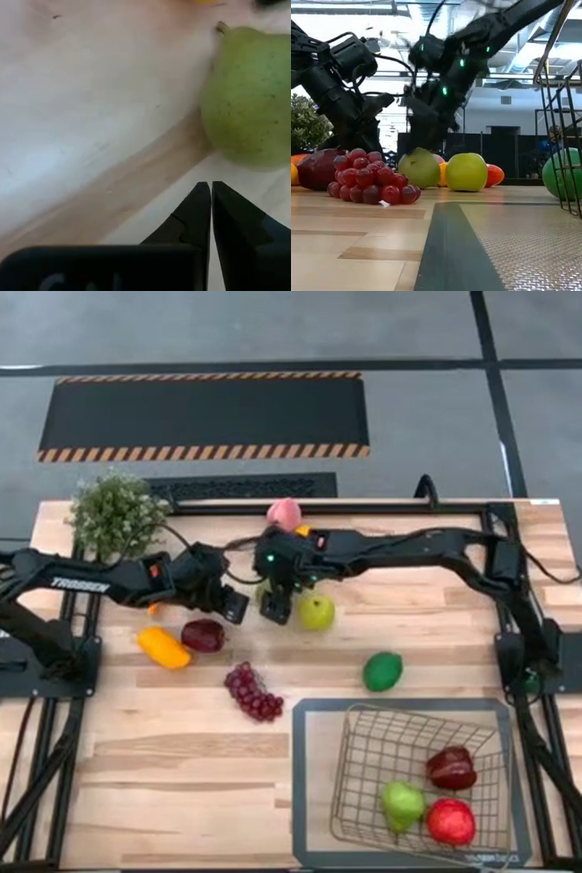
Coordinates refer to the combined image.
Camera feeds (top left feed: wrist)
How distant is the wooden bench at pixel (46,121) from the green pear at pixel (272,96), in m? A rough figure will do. 0.11 m
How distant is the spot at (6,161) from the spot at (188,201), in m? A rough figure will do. 0.09 m
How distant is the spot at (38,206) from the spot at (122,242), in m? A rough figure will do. 0.04 m
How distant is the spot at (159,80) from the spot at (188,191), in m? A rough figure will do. 0.07 m
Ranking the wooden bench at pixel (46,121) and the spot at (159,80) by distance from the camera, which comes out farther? The spot at (159,80)
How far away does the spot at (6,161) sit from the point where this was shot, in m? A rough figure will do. 0.13 m
